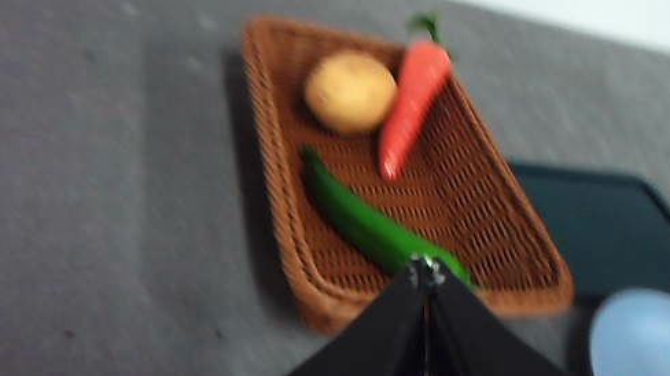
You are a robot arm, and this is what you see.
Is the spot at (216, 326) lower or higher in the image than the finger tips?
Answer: Lower.
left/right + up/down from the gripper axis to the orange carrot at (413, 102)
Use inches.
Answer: Left: 0.4 in, down: 2.7 in.
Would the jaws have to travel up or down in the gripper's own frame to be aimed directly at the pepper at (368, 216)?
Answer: Down.
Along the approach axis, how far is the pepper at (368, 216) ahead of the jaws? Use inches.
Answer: Around 10.1 in.
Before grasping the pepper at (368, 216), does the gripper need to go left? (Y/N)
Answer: Y.
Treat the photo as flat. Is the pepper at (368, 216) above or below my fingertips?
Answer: Above.
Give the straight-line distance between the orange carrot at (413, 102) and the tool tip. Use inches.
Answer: Around 15.4 in.
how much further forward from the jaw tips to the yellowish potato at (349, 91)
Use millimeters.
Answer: Around 344 mm.
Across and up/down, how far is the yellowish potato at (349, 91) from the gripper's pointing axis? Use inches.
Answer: Left: 2.3 in, down: 1.9 in.
